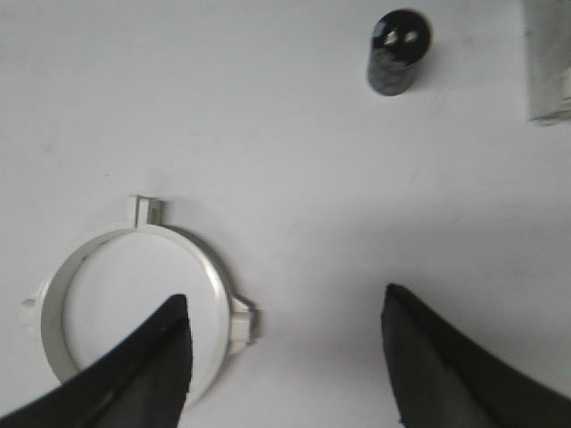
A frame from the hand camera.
Tell me the distance from the viewpoint to pixel (x=507, y=181). Report lengths in cm. Answer: 26.0
Pixel (x=163, y=17) is how far from pixel (x=507, y=181) in cm? Answer: 24.3
From pixel (x=376, y=40), how far is pixel (x=498, y=318) in cm? Answer: 17.0
Tell me the distance between the camera and pixel (x=498, y=318). Report lengths in cm. Answer: 25.4
